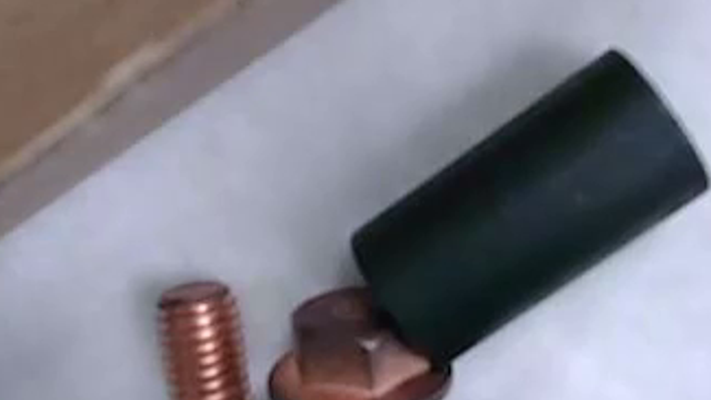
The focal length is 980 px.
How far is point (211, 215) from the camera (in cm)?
12.1
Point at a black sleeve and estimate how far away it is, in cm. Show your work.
Pixel: (528, 230)
Endpoints: (375, 309), (672, 111)
Span in pixels = √((672 − 375)² + (309 − 111)²) = 357 px
Actual span ≈ 3.7 cm
Depth = focal length × actual span ÷ span in pixels = 980 × 3.7 ÷ 357 = 10.2 cm
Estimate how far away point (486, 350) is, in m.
0.124
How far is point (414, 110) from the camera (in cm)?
11.7
